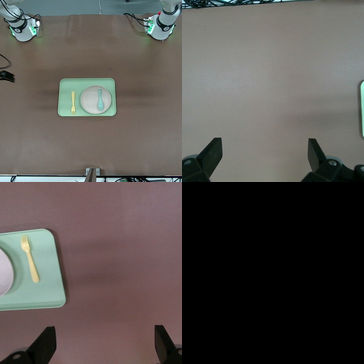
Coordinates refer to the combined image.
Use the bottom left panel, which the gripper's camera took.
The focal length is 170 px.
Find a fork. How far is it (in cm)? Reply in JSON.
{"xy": [30, 264], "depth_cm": 54.9}
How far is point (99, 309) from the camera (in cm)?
57.9
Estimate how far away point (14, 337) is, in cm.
64.7
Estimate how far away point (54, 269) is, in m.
0.550
